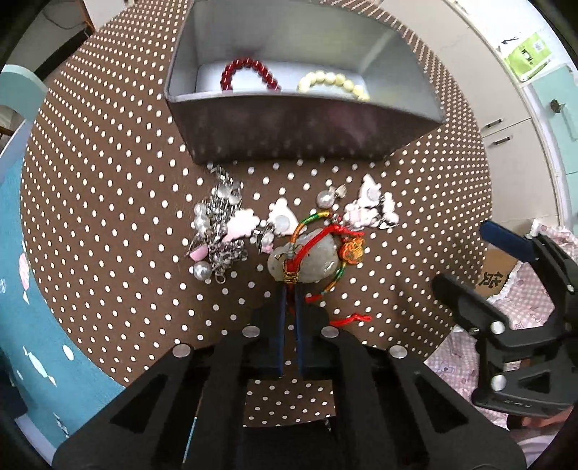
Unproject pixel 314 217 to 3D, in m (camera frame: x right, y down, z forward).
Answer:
(0.013, -0.011, 0.130)

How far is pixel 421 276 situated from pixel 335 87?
6.32 inches

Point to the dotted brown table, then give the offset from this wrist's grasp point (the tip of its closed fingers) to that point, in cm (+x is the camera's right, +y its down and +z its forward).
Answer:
[108,181], offset (-11.5, -6.9, -2.9)

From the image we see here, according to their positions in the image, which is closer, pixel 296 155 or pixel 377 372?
pixel 377 372

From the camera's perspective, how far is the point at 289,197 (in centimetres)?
12.9

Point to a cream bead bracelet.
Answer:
[335, 81]

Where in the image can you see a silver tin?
(300,123)

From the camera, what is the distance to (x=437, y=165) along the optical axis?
0.159 meters

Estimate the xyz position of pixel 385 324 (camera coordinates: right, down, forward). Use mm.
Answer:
(69, 64, 143)

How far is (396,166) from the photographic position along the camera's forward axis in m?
0.148

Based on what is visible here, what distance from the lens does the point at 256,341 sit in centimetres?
7.3

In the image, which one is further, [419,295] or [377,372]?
[419,295]

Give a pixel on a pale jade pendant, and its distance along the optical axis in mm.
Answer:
[314,262], 128 mm

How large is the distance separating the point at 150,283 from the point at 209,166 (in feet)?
0.250

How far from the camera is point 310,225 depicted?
0.132 metres

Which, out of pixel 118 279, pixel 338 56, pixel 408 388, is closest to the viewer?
pixel 408 388

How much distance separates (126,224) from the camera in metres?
0.105

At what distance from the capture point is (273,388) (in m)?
0.122

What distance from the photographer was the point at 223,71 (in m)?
0.121

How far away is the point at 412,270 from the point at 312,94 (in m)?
0.138

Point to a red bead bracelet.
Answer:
[249,72]

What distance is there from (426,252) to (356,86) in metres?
0.144
